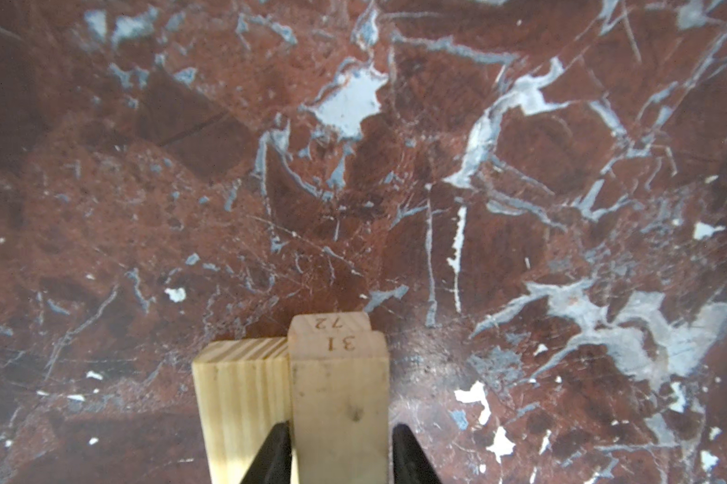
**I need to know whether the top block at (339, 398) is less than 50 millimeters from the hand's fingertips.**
Yes

